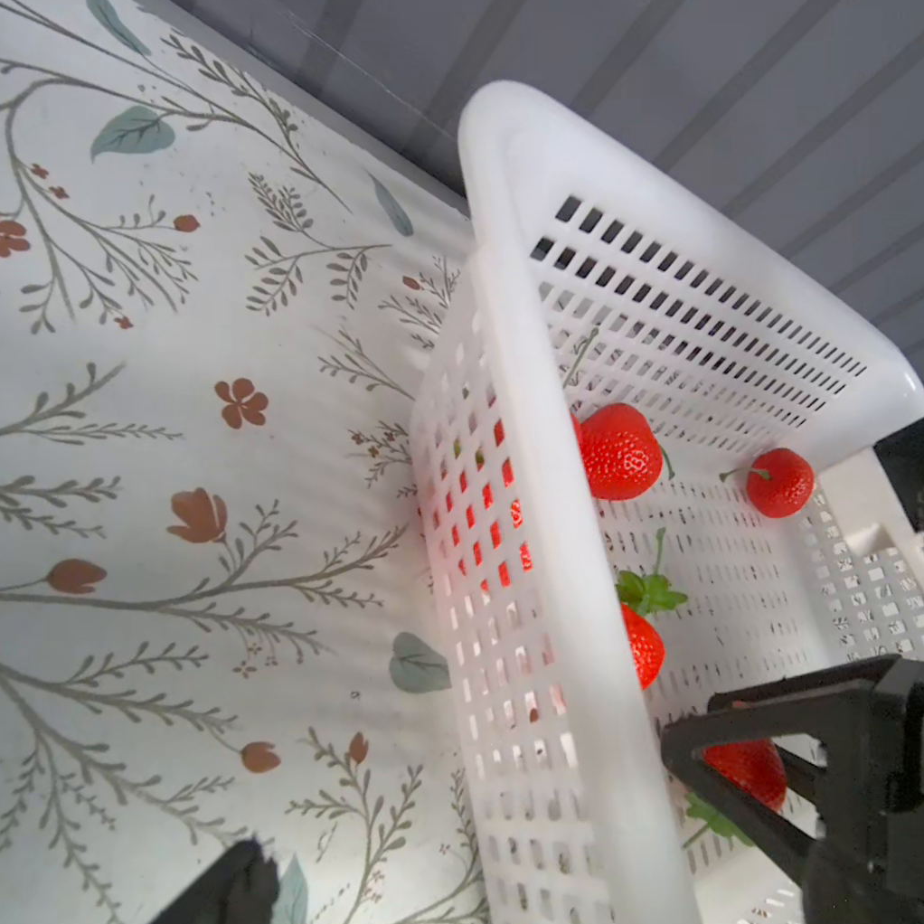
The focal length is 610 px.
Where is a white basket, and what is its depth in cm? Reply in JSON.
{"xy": [742, 357], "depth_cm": 28.0}
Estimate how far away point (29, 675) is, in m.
0.136
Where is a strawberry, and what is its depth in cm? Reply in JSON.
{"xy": [778, 477], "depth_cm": 36.1}
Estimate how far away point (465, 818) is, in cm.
19.2
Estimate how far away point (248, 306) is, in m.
0.207
